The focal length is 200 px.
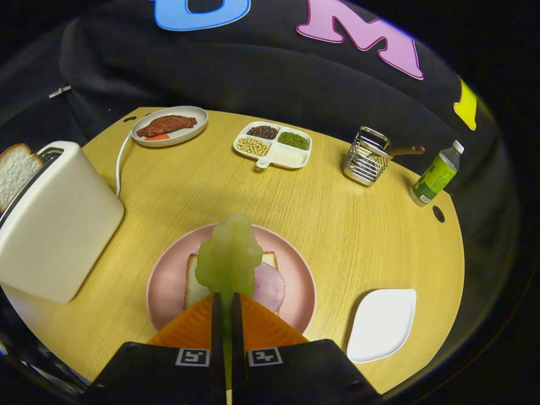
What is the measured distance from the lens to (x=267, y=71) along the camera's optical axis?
0.427 metres

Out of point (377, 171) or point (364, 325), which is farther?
point (377, 171)

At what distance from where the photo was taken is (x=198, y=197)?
1.010 ft

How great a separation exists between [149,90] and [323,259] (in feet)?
2.571

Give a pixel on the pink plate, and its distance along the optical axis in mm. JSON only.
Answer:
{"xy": [165, 282], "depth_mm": 189}

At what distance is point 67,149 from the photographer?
12.8 cm

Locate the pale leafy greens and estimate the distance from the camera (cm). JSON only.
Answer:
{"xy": [228, 255], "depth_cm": 15.4}

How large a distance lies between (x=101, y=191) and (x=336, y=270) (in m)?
0.346

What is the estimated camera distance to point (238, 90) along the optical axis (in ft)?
1.617

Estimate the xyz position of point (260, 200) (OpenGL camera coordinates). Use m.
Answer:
(-0.015, 0.003, -0.321)

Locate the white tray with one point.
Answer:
[381,325]

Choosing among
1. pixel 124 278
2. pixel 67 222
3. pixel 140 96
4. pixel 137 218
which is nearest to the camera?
pixel 67 222

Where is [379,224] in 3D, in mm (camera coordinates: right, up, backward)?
(207, -40, -332)

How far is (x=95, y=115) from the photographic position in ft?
1.846

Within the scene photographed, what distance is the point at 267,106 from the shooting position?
52.7cm

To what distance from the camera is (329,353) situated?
0.057 m

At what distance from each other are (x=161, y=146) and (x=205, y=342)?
434mm

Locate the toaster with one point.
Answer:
[54, 227]

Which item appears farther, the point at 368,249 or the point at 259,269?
the point at 368,249

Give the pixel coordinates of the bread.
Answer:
[198, 288]

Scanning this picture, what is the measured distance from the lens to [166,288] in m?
0.185

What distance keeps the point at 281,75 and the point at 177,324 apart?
594 millimetres
